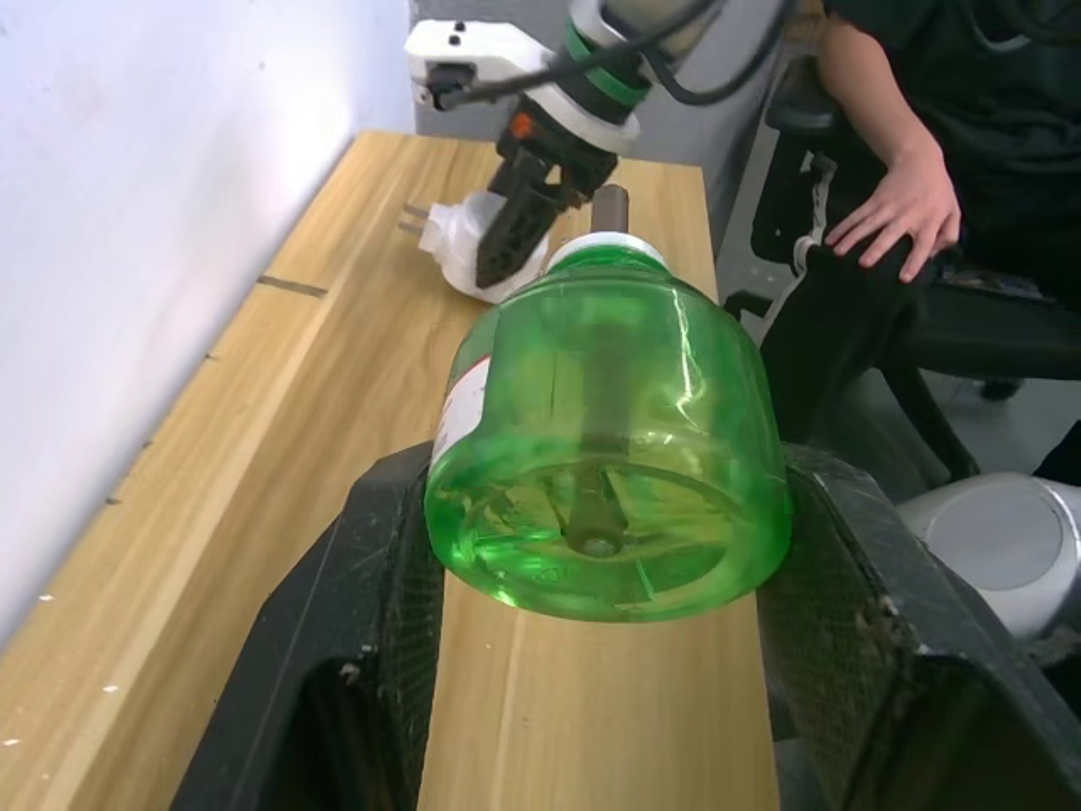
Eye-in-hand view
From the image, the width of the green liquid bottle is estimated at 1.6 in.
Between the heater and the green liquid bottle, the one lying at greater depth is the heater.
